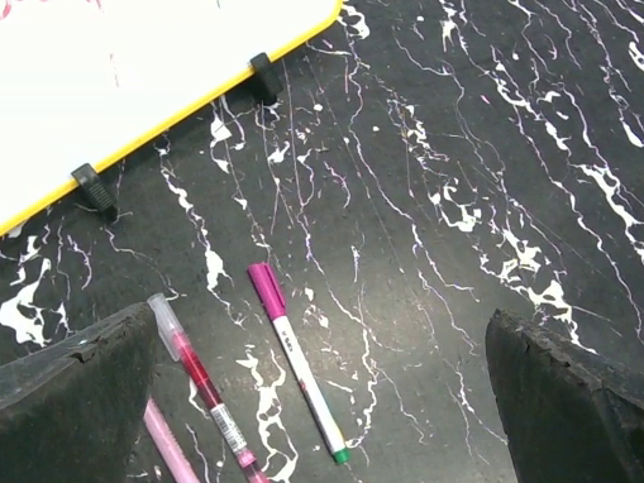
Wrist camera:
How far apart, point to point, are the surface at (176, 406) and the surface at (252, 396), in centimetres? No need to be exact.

About 5cm apart.

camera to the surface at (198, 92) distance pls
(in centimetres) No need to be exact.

Approximately 39cm.

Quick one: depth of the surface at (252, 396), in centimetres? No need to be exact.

About 35cm from the camera.

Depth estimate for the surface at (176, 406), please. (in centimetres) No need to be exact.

Close to 34cm.

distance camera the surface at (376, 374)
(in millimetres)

About 365mm.

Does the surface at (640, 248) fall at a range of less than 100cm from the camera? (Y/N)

Y

